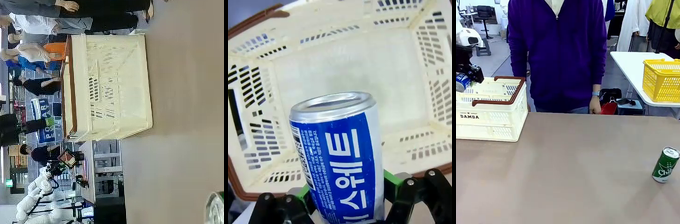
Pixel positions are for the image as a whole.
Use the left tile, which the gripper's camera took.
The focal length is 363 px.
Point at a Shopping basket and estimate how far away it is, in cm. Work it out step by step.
Location: (107, 89)
Endpoints: (104, 35), (109, 139)
Size in pixels = √((109 - 104)² + (139 - 35)²) = 104 px
Real size ≈ 25.2 cm
Depth = focal length × real size / size in pixels = 363 × 25.2 / 104 = 88.0 cm
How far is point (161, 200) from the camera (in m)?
0.86
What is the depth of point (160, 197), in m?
0.86
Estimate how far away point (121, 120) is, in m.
0.83
